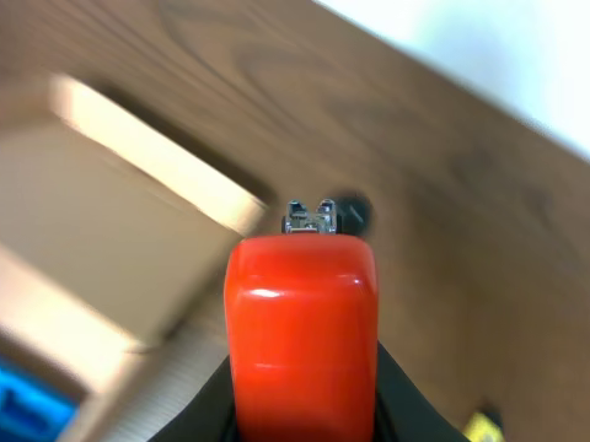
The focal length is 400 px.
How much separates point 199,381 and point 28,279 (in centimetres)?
16.4

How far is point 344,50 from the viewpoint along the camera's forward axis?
0.42m

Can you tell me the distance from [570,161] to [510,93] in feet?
0.35

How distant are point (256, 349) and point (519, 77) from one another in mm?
426

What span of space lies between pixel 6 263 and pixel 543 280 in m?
0.49

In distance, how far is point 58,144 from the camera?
1.199 ft

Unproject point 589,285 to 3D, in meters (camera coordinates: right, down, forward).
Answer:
(0.305, 0.067, 0.396)

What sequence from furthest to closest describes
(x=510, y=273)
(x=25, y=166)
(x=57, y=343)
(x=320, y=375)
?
(x=510, y=273) → (x=25, y=166) → (x=57, y=343) → (x=320, y=375)

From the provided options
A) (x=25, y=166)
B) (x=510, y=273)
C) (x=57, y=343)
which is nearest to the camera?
(x=57, y=343)

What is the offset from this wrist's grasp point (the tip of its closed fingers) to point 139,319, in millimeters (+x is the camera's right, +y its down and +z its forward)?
(-134, 48, 245)

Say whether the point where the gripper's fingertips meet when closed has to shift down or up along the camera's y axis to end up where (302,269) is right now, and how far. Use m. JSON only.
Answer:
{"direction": "up", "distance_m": 0.027}

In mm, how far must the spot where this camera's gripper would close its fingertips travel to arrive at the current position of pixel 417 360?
300

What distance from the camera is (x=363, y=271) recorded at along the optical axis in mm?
61

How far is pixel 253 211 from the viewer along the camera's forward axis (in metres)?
0.34

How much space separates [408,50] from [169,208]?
0.30 meters

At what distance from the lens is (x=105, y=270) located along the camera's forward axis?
0.35 meters

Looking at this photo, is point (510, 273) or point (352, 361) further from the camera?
point (510, 273)

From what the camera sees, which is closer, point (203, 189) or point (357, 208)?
point (203, 189)

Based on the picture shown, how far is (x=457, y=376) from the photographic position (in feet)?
1.18

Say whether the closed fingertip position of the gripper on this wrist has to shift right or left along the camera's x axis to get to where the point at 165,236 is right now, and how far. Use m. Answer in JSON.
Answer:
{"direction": "left", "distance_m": 0.118}

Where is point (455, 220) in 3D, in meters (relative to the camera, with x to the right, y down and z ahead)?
(0.162, -0.001, 0.395)

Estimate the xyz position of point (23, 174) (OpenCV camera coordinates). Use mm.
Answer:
(-236, -40, 355)

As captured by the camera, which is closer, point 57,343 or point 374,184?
point 57,343

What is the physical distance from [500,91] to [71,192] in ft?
1.42

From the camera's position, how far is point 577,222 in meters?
0.41

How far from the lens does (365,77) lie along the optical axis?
420mm

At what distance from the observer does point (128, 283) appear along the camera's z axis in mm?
346
